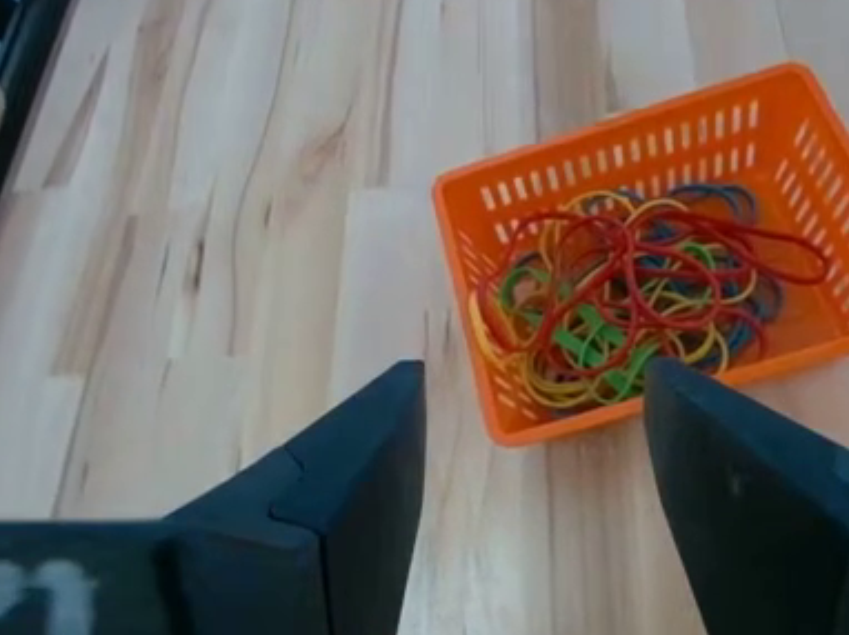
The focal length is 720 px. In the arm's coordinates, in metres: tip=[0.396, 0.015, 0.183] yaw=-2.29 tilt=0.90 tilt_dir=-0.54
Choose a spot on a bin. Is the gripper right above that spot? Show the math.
Bin: pixel (694, 249)
Going straight down, the gripper lands at: (615, 569)
Error right in the image ≈ 0.044 m
Error up in the image ≈ 0.114 m
Image right, in the arm's axes = (cos(yaw), sin(yaw)) = (cos(-2.29), sin(-2.29)) = (-0.659, -0.752)
Image up, in the arm's axes = (-sin(yaw), cos(yaw)) = (0.752, -0.659)
Move = error right * image right + error up * image up = 0.044 * (-0.659, -0.752) + 0.114 * (0.752, -0.659) = (0.057, -0.108) m
New position = tip + move = (0.396, 0.015) + (0.057, -0.108) = (0.453, -0.093) m
Length of the move = sqrt(0.057^2 + (-0.108)^2) = 0.122 m
Lined up (within 0.02 m)? 0.122 >= 0.02, so no
